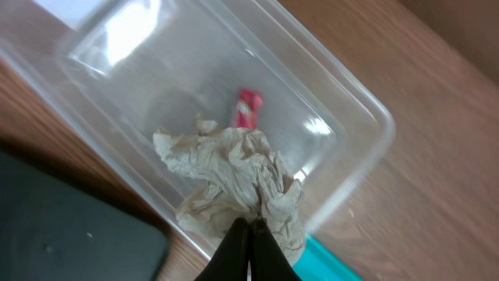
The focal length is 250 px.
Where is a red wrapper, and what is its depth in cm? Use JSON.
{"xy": [250, 97], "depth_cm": 30.2}
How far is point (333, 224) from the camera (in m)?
0.306
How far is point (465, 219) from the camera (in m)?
0.311
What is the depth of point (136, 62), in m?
0.308
